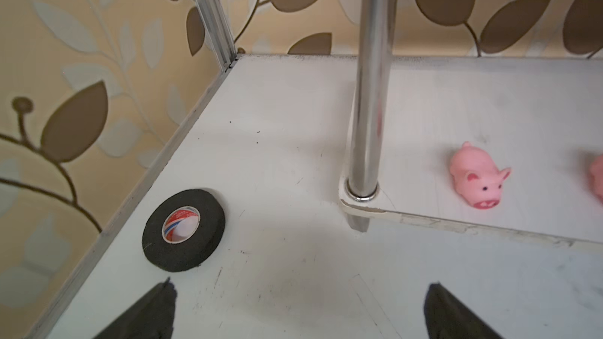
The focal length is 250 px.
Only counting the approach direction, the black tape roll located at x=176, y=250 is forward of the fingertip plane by thirteen centimetres.
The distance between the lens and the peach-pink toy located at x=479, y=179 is nineteen centimetres.
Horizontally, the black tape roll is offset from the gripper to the left.
